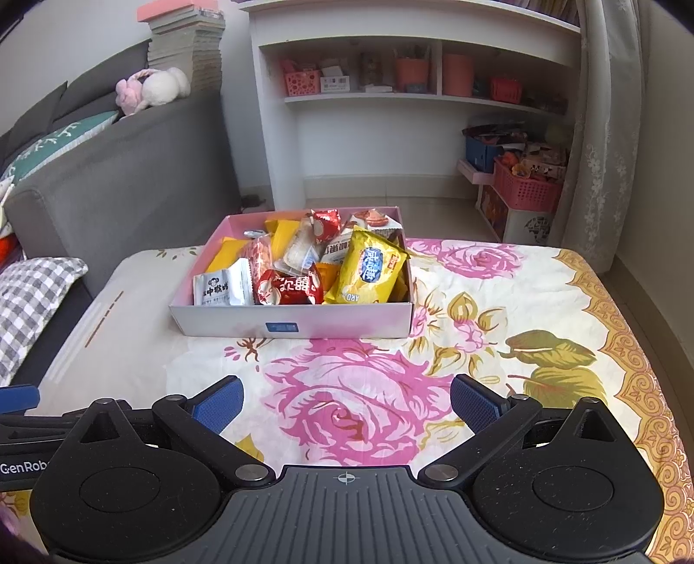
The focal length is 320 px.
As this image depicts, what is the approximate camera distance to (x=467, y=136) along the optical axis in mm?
1016

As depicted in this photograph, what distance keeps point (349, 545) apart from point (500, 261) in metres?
0.42

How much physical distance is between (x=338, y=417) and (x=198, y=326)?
0.582 feet

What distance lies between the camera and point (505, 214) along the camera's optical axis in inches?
36.21

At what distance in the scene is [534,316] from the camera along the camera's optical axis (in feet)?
1.06

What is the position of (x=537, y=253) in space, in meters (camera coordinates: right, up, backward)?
(0.280, 0.069, -0.416)

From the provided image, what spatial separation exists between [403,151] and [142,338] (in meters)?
1.11

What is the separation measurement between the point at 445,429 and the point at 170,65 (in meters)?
1.08

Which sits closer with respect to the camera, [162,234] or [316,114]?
[162,234]

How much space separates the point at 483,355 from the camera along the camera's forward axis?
29.0 centimetres

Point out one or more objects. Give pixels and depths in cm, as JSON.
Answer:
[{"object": "red packet", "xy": [289, 288], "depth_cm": 29.3}, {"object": "yellow packet", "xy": [373, 266], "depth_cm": 30.2}, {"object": "flowered cloth", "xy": [499, 312], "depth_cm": 33.1}, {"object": "white monkey-print packet", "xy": [224, 288], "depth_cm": 31.4}, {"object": "pink-lined white box", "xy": [291, 323], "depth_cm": 30.3}]

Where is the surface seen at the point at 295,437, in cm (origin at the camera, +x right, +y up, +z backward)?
(-4.2, -11.1, -24.2)

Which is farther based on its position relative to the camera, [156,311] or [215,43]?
[215,43]

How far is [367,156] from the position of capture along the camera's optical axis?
3.781ft

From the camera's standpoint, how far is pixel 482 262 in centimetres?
39.9

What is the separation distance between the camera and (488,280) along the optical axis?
37.1cm

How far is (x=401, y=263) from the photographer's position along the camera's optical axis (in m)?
0.31

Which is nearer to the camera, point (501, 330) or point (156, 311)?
point (501, 330)
